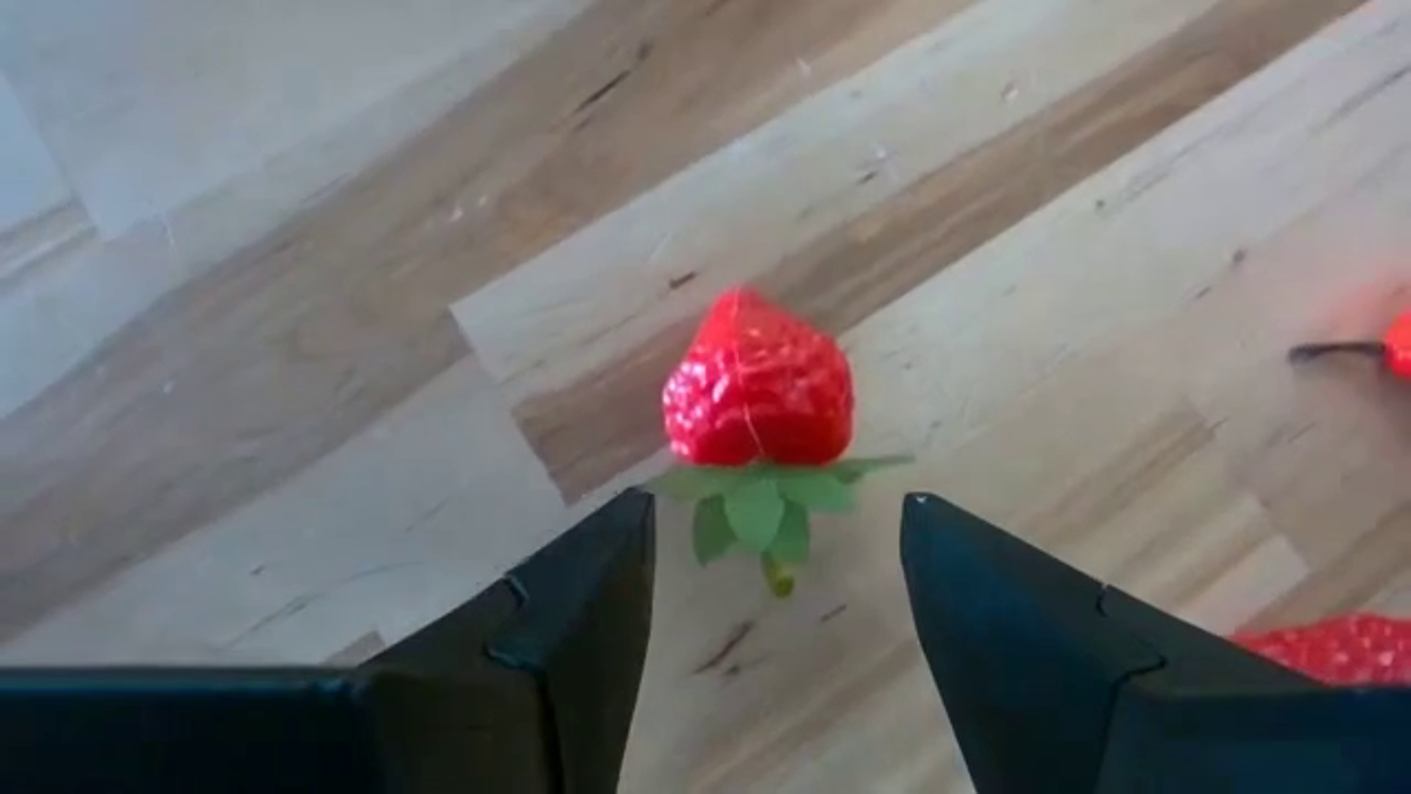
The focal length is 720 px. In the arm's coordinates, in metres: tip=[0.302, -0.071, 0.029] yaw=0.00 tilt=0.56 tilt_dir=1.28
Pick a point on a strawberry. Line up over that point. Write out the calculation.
Strawberry: at (757, 380)
Spot straight below the gripper: (744, 528)
Gap right in the picture ≈ -0.003 m
Gap up in the picture ≈ 0.022 m
Picture right, in the arm's axes = (cos(yaw), sin(yaw)) = (cos(0.00), sin(0.00)) = (1.000, 0.000)
Picture up, in the arm's axes = (-sin(yaw), cos(yaw)) = (0.000, 1.000)
Move = gap right × picture right + gap up × picture up = -0.003 × (1.000, 0.000) + 0.022 × (0.000, 1.000) = (-0.003, 0.022) m
Target = tip + move = (0.302, -0.071) + (-0.003, 0.022) = (0.299, -0.049) m
Length of the move = √((-0.003)² + 0.022²) = 0.022 m
Lined up to begin with (within 0.02 m)? 0.022 ≥ 0.02, so no
